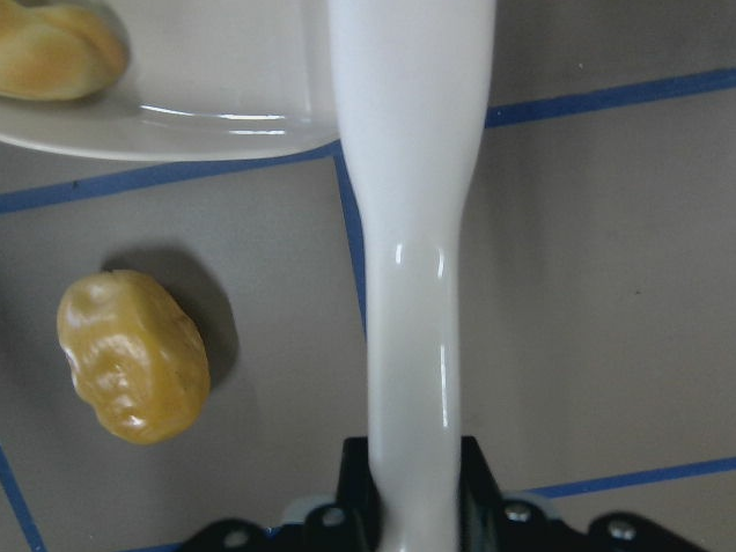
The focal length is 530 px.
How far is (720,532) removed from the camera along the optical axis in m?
0.359

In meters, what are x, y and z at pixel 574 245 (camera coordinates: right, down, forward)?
(0.114, -0.017, 0.294)

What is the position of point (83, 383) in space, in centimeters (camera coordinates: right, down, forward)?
(-13.7, 5.2, 25.9)

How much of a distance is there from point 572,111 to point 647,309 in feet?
0.405

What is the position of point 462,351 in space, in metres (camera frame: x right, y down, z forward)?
(0.055, 0.044, 0.313)

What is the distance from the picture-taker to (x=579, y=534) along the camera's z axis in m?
0.114

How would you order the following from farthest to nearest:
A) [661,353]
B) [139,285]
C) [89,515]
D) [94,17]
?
[89,515] > [661,353] > [139,285] > [94,17]

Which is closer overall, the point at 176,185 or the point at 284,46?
the point at 284,46

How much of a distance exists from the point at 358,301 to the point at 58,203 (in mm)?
166

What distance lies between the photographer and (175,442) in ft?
1.079

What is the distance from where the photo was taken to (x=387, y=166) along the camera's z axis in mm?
117

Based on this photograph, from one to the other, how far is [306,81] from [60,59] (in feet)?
0.332

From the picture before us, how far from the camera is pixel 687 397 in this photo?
32.6 cm

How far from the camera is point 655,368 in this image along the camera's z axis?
31.9cm

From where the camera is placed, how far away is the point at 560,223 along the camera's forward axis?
290 millimetres

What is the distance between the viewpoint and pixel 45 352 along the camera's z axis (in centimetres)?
30.9

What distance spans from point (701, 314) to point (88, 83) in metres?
0.342

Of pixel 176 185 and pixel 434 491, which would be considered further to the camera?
pixel 176 185

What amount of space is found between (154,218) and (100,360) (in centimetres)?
7.8

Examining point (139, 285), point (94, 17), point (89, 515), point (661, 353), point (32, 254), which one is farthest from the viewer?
point (89, 515)

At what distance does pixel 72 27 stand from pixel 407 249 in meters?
0.193

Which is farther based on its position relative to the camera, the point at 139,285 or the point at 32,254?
the point at 32,254

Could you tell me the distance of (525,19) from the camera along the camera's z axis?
0.257 m
